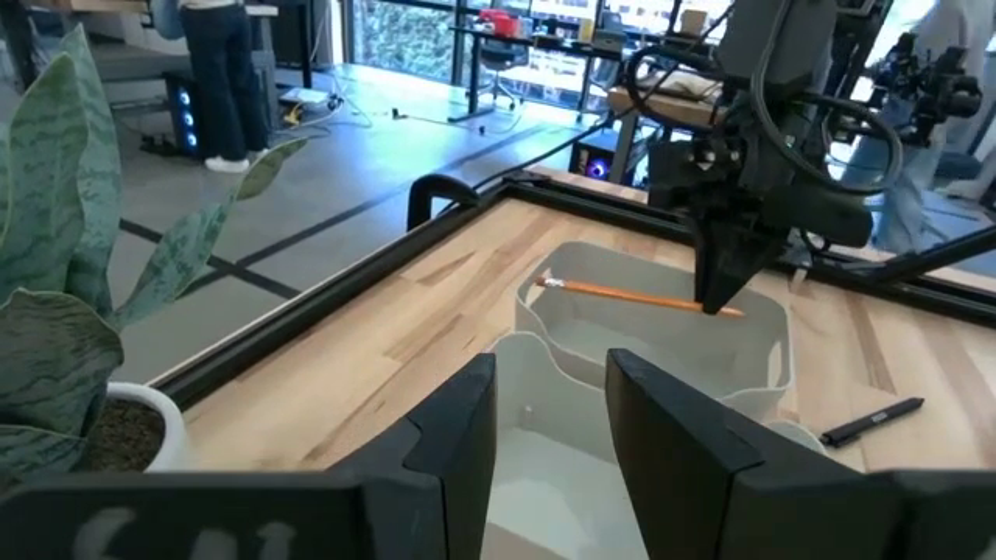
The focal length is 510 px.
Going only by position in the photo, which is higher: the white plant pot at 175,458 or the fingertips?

the fingertips

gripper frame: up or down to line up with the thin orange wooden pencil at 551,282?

down

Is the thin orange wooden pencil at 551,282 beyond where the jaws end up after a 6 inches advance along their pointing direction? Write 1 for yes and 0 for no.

1

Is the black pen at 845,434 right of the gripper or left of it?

right

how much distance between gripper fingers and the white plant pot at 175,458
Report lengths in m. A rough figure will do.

0.21

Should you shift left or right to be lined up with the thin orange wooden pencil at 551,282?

right

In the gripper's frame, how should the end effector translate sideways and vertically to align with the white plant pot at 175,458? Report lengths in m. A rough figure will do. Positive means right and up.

-0.16, -0.10

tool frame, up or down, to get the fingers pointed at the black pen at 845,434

down

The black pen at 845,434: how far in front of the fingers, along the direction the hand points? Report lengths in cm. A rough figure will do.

24

